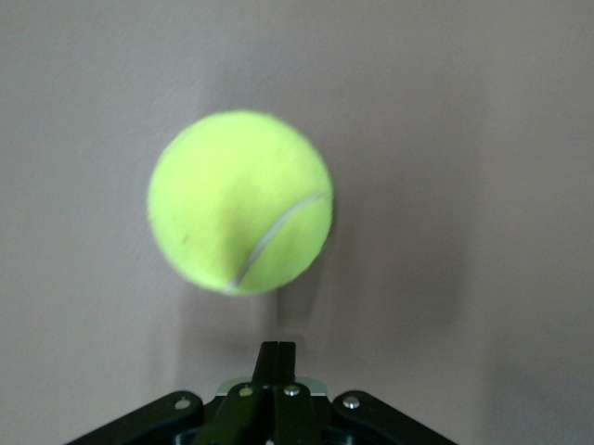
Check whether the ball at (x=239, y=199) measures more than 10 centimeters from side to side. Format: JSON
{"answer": false}

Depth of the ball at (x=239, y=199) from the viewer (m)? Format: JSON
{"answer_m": 0.12}

